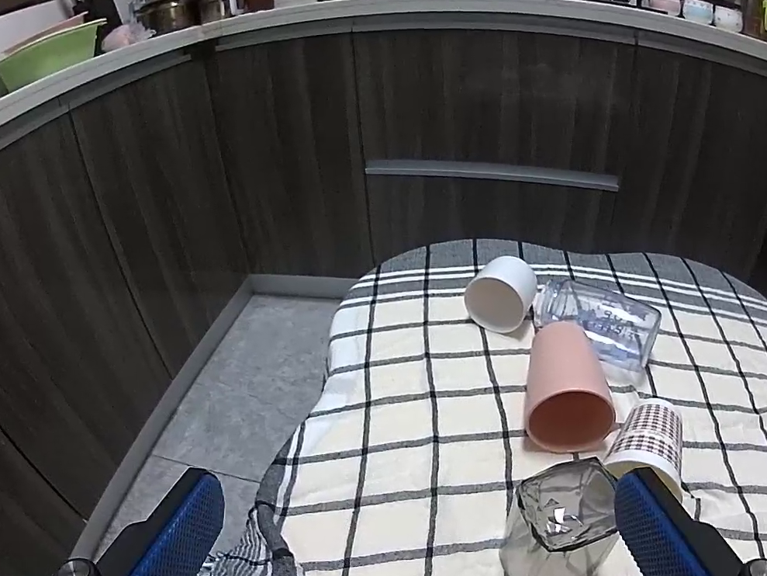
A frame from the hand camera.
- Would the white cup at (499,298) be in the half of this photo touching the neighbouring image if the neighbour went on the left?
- no
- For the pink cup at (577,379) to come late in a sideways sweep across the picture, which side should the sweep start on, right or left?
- left
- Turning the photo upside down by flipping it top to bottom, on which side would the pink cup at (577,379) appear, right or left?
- right
